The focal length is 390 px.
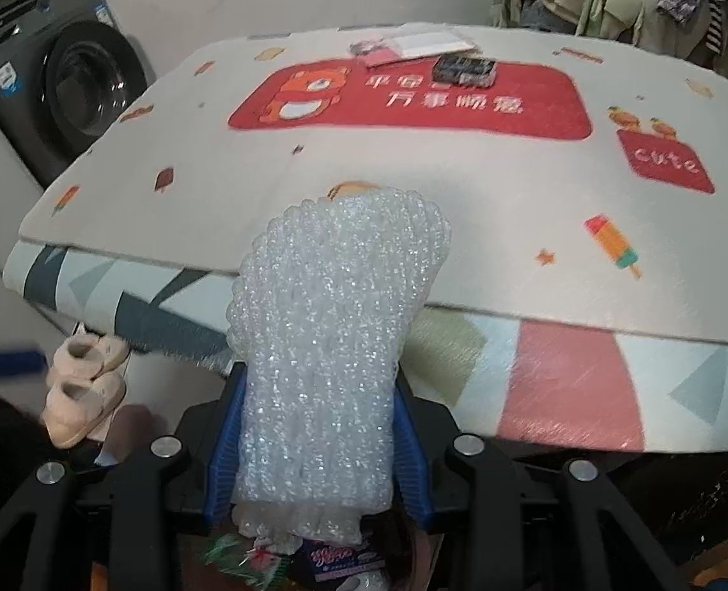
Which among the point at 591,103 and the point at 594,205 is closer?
the point at 594,205

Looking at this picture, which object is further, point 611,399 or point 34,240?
point 34,240

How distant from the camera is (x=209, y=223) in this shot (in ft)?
0.946

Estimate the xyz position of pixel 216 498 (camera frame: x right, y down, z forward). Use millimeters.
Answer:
(-28, 41, 67)

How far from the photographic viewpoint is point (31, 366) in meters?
0.150

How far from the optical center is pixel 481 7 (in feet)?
3.133

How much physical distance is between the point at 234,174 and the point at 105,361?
738mm

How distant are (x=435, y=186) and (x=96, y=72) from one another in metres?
1.279

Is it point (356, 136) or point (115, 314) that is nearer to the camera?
point (115, 314)

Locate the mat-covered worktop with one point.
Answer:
(444, 199)

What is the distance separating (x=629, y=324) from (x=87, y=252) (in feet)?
1.404

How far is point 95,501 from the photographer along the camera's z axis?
5.8cm

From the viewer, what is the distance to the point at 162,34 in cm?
100.2

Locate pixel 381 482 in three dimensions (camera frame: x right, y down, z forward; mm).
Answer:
(5, 47, 92)

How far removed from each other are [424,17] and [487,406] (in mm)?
1241

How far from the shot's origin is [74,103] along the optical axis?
0.876 metres

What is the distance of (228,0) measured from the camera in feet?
3.084

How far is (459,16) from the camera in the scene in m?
0.991
